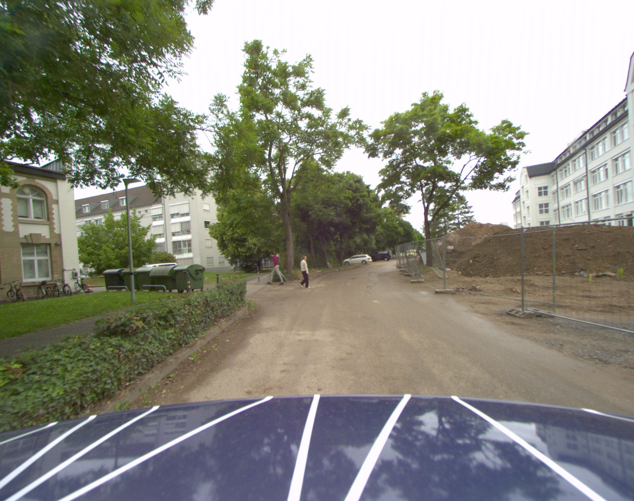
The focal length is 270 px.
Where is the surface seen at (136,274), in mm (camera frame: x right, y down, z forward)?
(-9714, 1336, 14456)

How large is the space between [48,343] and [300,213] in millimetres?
14653

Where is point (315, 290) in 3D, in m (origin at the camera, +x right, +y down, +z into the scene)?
(-0.05, 2.04, 13.49)

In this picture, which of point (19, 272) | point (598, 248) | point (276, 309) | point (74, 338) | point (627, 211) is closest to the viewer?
point (74, 338)

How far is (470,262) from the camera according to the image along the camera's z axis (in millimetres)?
16833

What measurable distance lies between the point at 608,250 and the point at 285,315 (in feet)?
47.5

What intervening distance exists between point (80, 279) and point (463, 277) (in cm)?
2402

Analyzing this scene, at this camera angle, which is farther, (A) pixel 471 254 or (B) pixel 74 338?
(A) pixel 471 254

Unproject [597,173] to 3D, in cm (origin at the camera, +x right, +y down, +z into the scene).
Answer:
(4398, -1197, 4245)

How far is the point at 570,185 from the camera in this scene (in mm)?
52424

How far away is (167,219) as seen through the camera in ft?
153

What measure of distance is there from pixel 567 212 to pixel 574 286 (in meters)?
60.8

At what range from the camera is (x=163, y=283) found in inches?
534

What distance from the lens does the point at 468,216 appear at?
235 feet

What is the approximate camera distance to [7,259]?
14.8m

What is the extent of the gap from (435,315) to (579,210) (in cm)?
6116

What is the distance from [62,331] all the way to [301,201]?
51.3 feet

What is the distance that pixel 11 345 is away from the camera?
18.2 ft

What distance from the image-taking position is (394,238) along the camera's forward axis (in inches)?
2556

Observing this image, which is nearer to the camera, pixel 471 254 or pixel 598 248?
pixel 598 248

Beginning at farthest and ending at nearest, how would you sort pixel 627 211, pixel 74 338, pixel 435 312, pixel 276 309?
pixel 627 211 > pixel 276 309 > pixel 435 312 > pixel 74 338

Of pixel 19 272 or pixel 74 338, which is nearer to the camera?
pixel 74 338

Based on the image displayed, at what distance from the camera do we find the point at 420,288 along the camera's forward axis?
12090 millimetres
